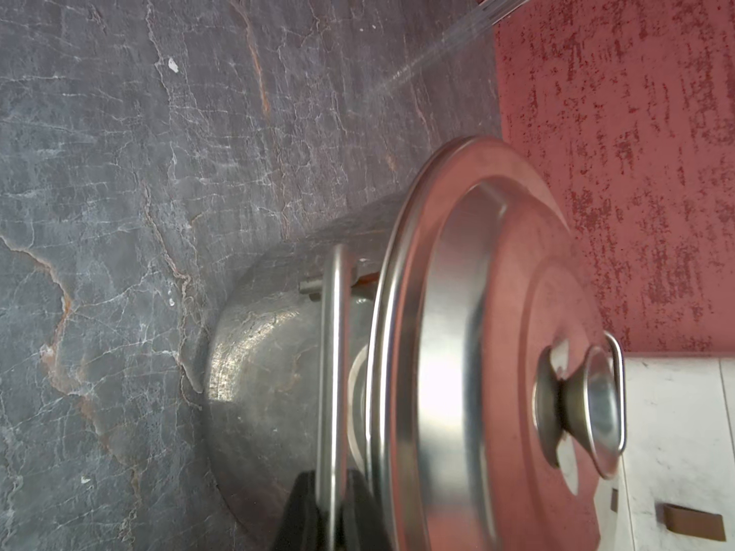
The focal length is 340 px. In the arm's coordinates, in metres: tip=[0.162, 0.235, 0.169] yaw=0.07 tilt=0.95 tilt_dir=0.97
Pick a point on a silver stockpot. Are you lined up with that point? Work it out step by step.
Silver stockpot: pixel (471, 374)
Spot straight below the gripper: (160, 429)
Gap right in the picture: about 0.040 m
Gap up in the picture: about 0.031 m
Picture right, in the arm's axes = (cos(yaw), sin(yaw)) = (cos(0.07), sin(0.07)) = (0.998, 0.070)
Picture up, in the arm's axes = (-sin(yaw), cos(yaw)) = (-0.070, 0.998)
Move = gap right * picture right + gap up * picture up = 0.040 * (0.998, 0.070) + 0.031 * (-0.070, 0.998) = (0.038, 0.034) m
New position = tip + move = (0.162, 0.235) + (0.038, 0.034) = (0.200, 0.269) m
Length of the move = sqrt(0.038^2 + 0.034^2) = 0.051 m
Lined up (within 0.02 m)? 0.051 >= 0.02, so no
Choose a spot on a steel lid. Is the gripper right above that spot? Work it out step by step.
Steel lid: pixel (485, 319)
Spot straight below the gripper: (160, 429)
Gap right in the picture: about 0.049 m
Gap up in the picture: about 0.049 m
Picture right, in the arm's axes = (cos(yaw), sin(yaw)) = (cos(0.07), sin(0.07)) = (0.998, 0.070)
Picture up, in the arm's axes = (-sin(yaw), cos(yaw)) = (-0.070, 0.998)
Move = gap right * picture right + gap up * picture up = 0.049 * (0.998, 0.070) + 0.049 * (-0.070, 0.998) = (0.045, 0.052) m
New position = tip + move = (0.162, 0.235) + (0.045, 0.052) = (0.207, 0.287) m
Length of the move = sqrt(0.045^2 + 0.052^2) = 0.069 m
Lined up (within 0.02 m)? 0.069 >= 0.02, so no
